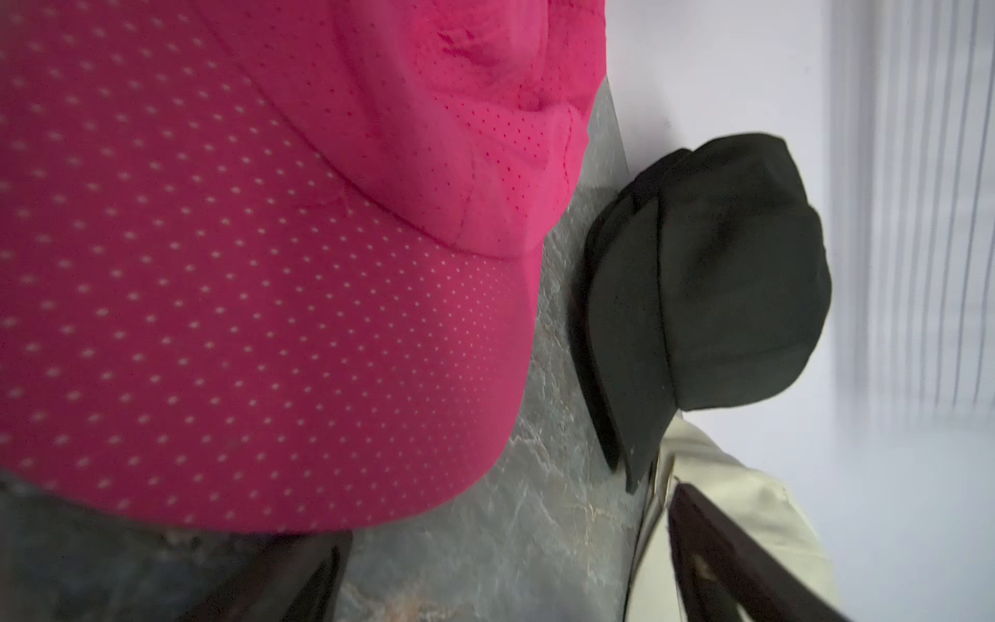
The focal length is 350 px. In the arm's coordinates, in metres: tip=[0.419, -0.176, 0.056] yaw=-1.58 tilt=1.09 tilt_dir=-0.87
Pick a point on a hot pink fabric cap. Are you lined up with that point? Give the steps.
Hot pink fabric cap: pixel (288, 182)
Where the gripper would land, going straight down: (407, 477)
Error right in the picture ≈ -0.051 m
Error up in the picture ≈ 0.073 m
Picture right, in the arm's axes = (cos(yaw), sin(yaw)) = (cos(-1.58), sin(-1.58)) = (-0.009, -1.000)
Picture up, in the arm's axes = (-sin(yaw), cos(yaw)) = (1.000, -0.009)
Move = error right · picture right + error up · picture up = -0.051 · (-0.009, -1.000) + 0.073 · (1.000, -0.009) = (0.073, 0.050) m
Goal = tip + move = (0.419, -0.176) + (0.073, 0.050) = (0.492, -0.126) m
Length of the move = √(0.073² + 0.050²) = 0.088 m
Lined up (within 0.02 m)? 0.088 ≥ 0.02, so no
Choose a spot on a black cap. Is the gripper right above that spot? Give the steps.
Black cap: pixel (710, 292)
Where the gripper would land, going straight down: (407, 477)
Error right in the picture ≈ 0.171 m
Error up in the picture ≈ 0.076 m
Picture right, in the arm's axes = (cos(yaw), sin(yaw)) = (cos(-1.58), sin(-1.58)) = (-0.009, -1.000)
Picture up, in the arm's axes = (-sin(yaw), cos(yaw)) = (1.000, -0.009)
Move = error right · picture right + error up · picture up = 0.171 · (-0.009, -1.000) + 0.076 · (1.000, -0.009) = (0.074, -0.172) m
Goal = tip + move = (0.419, -0.176) + (0.074, -0.172) = (0.493, -0.348) m
Length of the move = √(0.074² + (-0.172)²) = 0.187 m
Lined up (within 0.02 m)? 0.187 ≥ 0.02, so no
